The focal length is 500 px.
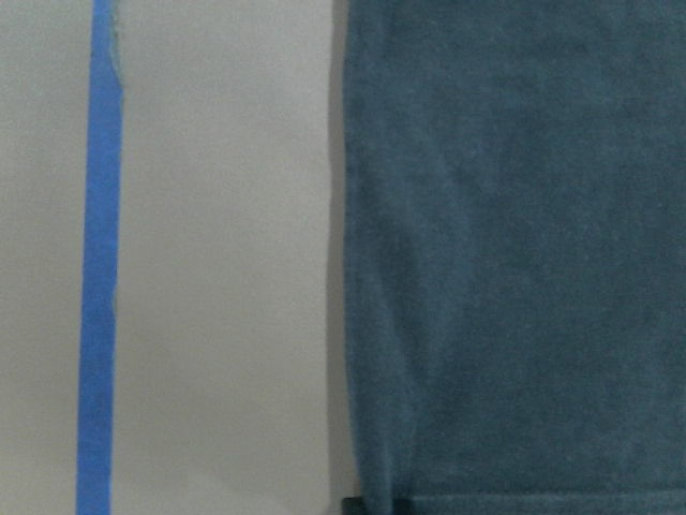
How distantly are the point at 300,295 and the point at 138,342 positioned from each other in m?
0.050

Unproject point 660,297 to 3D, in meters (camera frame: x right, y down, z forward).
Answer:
(0.105, 0.012, 0.164)

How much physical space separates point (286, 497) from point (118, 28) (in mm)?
152

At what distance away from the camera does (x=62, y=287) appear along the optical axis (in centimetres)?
14.8

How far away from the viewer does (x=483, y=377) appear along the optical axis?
15.8 centimetres

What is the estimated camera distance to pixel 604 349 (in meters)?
0.162

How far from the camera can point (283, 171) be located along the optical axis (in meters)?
0.154

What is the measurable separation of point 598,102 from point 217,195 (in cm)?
12.7

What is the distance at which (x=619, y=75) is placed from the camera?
165mm

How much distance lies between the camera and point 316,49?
6.13 inches

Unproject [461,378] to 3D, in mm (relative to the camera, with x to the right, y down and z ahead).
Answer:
(37, 37, 158)

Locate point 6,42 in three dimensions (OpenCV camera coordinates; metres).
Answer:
(-0.100, -0.065, 0.147)

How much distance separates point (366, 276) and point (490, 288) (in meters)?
0.040

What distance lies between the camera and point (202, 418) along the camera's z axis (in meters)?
0.151

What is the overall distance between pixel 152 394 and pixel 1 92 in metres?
0.100

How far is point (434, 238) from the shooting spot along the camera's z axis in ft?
0.515

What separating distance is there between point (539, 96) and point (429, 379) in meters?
0.098

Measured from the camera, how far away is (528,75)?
0.162 m
